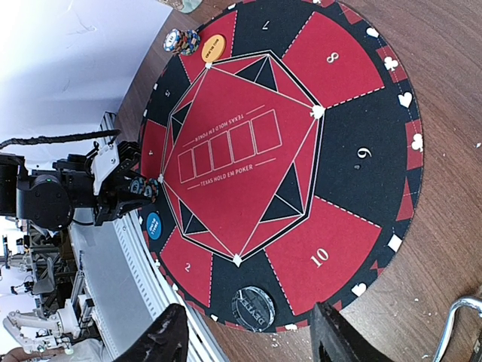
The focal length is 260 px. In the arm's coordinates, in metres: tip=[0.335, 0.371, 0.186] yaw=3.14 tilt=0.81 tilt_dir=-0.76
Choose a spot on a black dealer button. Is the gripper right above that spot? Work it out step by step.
Black dealer button: pixel (252, 310)
Where the gripper would land: (355, 249)
Offset right in the picture ≈ -0.122 m
Offset up in the picture ≈ -0.084 m
Picture right, in the arm's axes = (cos(yaw), sin(yaw)) = (cos(3.14), sin(3.14)) = (-1.000, 0.002)
Picture up, in the arm's axes = (-sin(yaw), cos(yaw)) = (-0.002, -1.000)
Move = offset right * picture right + offset up * picture up = -0.122 * (-1.000, 0.002) + (-0.084) * (-0.002, -1.000) = (0.122, 0.084) m
New position = tip + move = (0.335, 0.371) + (0.122, 0.084) = (0.457, 0.455) m
Length of the move = sqrt(0.122^2 + 0.084^2) = 0.148 m
Lined up (within 0.02 m)? 0.148 >= 0.02, so no
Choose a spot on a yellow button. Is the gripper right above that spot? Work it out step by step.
Yellow button: pixel (213, 47)
Where the gripper would land: (355, 249)
Offset right in the picture ≈ -0.181 m
Offset up in the picture ≈ 0.288 m
Picture right, in the arm's axes = (cos(yaw), sin(yaw)) = (cos(3.14), sin(3.14)) = (-1.000, 0.002)
Picture up, in the arm's axes = (-sin(yaw), cos(yaw)) = (-0.002, -1.000)
Move = offset right * picture right + offset up * picture up = -0.181 * (-1.000, 0.002) + 0.288 * (-0.002, -1.000) = (0.180, -0.288) m
New position = tip + move = (0.335, 0.371) + (0.180, -0.288) = (0.515, 0.083) m
Length of the move = sqrt(0.180^2 + (-0.288)^2) = 0.340 m
Lined up (within 0.02 m)? 0.340 >= 0.02, so no
